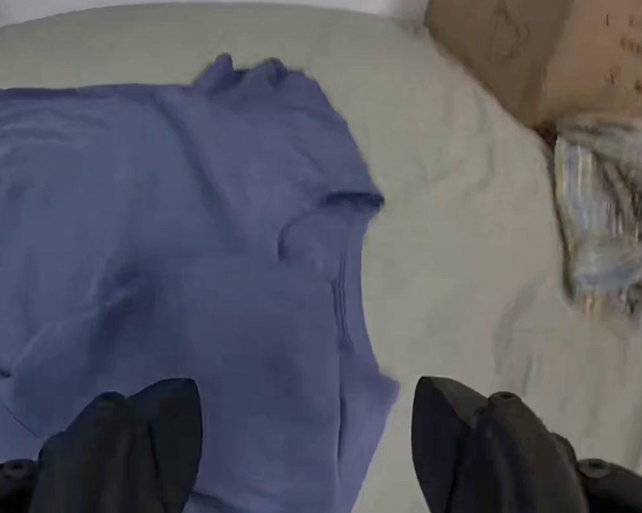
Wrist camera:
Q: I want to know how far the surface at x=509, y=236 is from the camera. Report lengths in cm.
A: 35.1 centimeters
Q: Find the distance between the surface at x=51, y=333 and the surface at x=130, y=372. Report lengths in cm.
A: 6.5 centimeters
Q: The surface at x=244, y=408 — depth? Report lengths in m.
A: 0.202 meters
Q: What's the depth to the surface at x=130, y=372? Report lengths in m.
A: 0.201 meters
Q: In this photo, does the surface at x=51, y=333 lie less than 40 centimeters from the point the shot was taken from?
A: yes
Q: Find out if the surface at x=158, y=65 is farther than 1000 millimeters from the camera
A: no
